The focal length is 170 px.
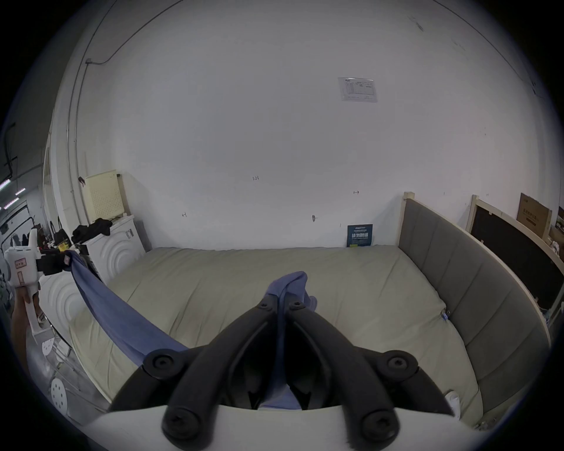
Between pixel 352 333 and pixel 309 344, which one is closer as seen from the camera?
pixel 309 344

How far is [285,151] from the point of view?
3.013ft

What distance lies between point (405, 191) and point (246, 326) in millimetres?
1179

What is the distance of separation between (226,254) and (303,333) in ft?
3.593

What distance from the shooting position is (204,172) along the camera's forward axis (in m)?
1.033

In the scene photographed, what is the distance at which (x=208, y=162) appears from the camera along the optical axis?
1.001 m

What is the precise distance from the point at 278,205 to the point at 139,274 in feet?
3.697

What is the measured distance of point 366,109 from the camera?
73.9cm

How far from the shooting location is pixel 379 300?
56.9 centimetres

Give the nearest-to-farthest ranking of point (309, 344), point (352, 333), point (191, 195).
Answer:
point (309, 344)
point (352, 333)
point (191, 195)

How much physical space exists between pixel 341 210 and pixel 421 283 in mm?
631

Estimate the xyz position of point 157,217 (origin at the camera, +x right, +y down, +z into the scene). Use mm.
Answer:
(-1142, -76, 1246)

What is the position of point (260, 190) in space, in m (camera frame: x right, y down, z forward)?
(-0.139, -0.223, 1.032)

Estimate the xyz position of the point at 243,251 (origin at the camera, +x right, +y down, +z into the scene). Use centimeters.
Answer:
(-26.8, 17.4, 111.3)

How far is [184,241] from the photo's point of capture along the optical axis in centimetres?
128.7

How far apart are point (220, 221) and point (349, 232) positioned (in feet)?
2.965

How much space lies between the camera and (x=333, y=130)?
82.9 cm

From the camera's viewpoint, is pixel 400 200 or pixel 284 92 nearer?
pixel 284 92

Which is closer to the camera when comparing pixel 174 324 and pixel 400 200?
pixel 174 324

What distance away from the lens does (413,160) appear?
79.7 centimetres

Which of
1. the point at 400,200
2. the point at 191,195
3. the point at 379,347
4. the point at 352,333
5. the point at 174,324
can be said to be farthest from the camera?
the point at 191,195

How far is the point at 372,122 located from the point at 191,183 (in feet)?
4.139

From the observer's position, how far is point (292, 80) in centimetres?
73.0
